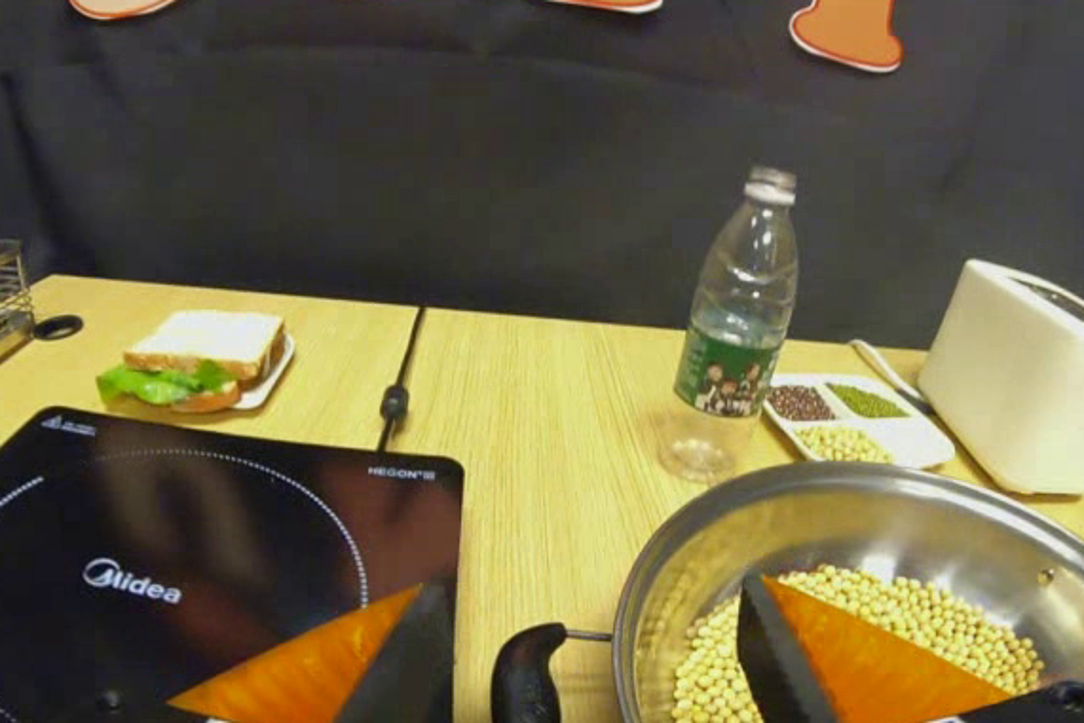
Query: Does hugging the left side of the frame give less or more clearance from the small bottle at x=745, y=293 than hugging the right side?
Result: More
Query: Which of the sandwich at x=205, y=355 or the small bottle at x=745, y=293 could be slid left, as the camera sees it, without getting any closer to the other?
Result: The sandwich
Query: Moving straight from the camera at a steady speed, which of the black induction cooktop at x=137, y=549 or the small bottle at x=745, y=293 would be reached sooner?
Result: The black induction cooktop
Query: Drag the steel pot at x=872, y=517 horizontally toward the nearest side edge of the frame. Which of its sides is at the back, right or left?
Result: Left
